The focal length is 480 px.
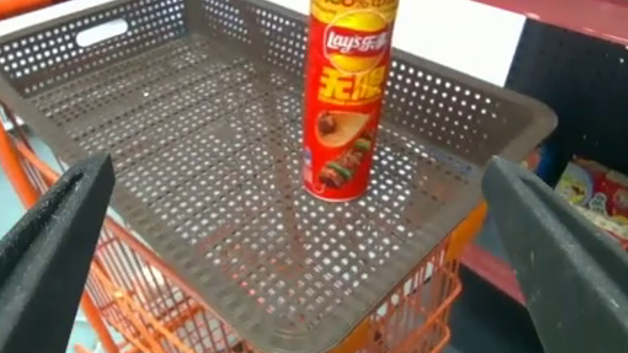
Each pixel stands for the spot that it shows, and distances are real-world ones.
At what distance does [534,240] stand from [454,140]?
43.4 cm

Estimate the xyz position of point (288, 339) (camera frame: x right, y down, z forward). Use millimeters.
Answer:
(-16, 100, 295)

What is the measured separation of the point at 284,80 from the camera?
616 millimetres

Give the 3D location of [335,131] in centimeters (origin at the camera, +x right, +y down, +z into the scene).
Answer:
(1.6, -3.7, 41.8)

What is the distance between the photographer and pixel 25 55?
1.842 feet

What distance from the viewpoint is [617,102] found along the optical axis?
80.2 cm

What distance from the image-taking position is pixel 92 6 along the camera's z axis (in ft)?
1.999

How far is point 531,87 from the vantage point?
879mm

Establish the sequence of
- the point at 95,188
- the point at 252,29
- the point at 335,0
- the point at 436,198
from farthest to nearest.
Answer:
the point at 252,29 > the point at 436,198 > the point at 335,0 > the point at 95,188

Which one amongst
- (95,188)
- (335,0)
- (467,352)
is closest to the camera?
(95,188)

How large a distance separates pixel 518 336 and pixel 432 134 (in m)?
0.736

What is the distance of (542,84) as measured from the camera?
864mm

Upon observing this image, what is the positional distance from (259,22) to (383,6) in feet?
1.046

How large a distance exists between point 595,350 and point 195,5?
0.692 m

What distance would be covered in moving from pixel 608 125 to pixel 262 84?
56.7cm

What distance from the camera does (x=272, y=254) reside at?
42.5 centimetres

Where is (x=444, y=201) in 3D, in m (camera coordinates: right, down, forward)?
(0.122, 0.024, 0.480)

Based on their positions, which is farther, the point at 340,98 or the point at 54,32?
the point at 54,32

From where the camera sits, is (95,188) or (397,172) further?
(397,172)

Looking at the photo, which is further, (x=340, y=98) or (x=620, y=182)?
(x=620, y=182)

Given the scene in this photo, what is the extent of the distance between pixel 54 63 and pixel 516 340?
1.034 meters

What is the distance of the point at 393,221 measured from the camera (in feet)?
1.506

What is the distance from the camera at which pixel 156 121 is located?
0.548 meters
